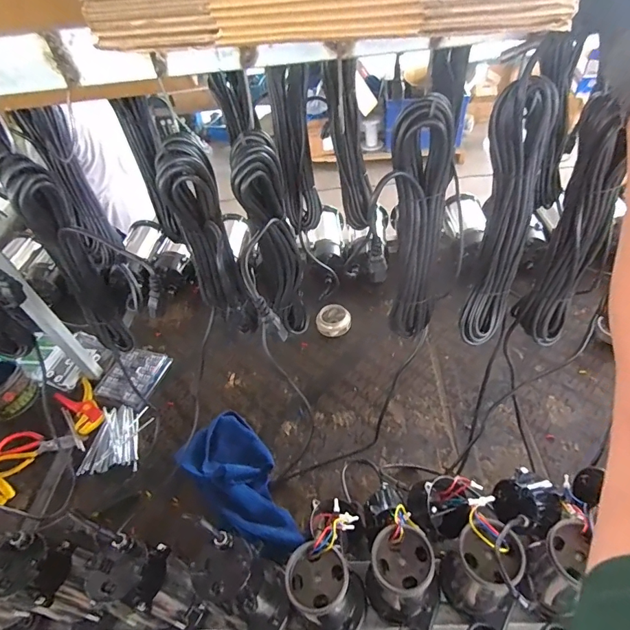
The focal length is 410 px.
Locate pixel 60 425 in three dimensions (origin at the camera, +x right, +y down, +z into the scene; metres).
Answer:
(-0.643, 0.282, 1.064)

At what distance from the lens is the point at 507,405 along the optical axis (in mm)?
914

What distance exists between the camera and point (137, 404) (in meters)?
1.047

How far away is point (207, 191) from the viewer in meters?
0.522

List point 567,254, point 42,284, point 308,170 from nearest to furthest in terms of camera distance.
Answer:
point 567,254, point 308,170, point 42,284

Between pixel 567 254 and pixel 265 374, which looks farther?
pixel 265 374

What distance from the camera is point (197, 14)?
331 mm

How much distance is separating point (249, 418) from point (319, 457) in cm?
20.1

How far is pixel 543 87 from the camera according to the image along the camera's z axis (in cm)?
41.1

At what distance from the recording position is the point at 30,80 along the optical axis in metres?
0.476

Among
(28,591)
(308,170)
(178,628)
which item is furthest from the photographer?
(308,170)

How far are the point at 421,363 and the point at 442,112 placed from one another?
72.5 cm

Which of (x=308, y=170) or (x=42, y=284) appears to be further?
(x=42, y=284)

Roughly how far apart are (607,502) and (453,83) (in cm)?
74.2

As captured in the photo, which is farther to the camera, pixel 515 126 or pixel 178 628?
pixel 178 628

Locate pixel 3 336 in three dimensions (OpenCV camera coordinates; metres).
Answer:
(-0.531, 0.037, 0.725)

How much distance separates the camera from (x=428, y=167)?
0.476 metres

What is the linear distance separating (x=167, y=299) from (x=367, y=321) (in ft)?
2.015

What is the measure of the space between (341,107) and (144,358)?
806mm

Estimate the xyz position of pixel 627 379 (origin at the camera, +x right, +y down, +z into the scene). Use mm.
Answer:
(206, 43, 258)

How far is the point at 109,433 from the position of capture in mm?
991

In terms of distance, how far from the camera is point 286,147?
32.36 inches

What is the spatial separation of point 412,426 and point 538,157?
644mm
